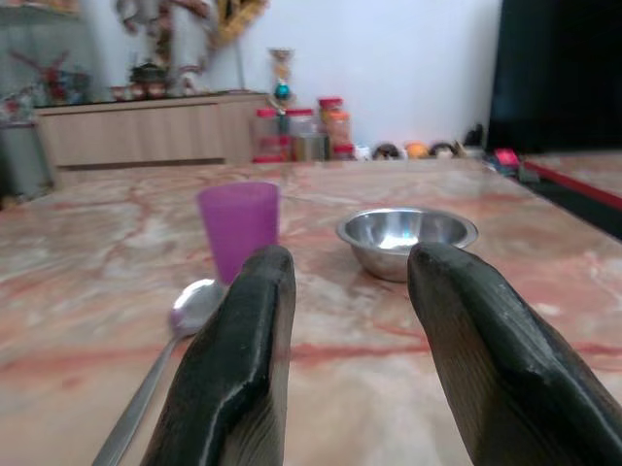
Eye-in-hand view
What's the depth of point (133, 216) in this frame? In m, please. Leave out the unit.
0.613
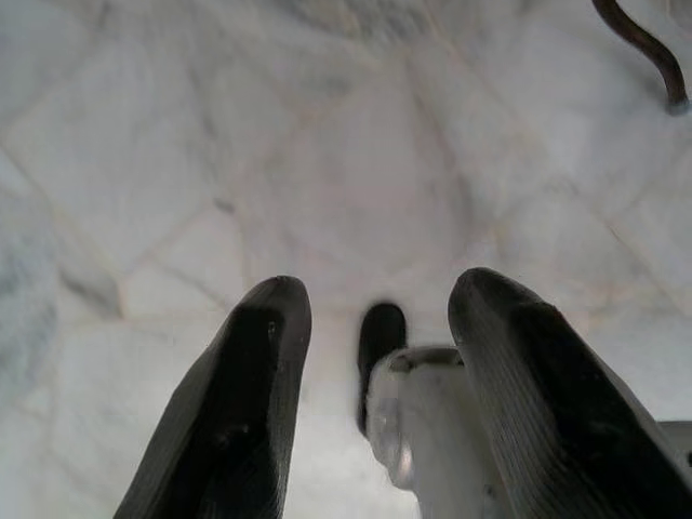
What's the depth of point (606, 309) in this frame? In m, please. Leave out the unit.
0.675
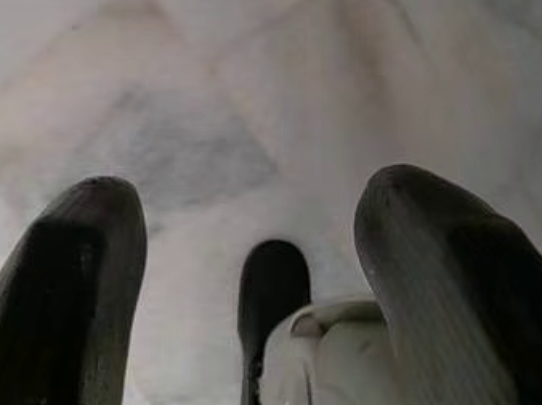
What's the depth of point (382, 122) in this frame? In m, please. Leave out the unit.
0.705
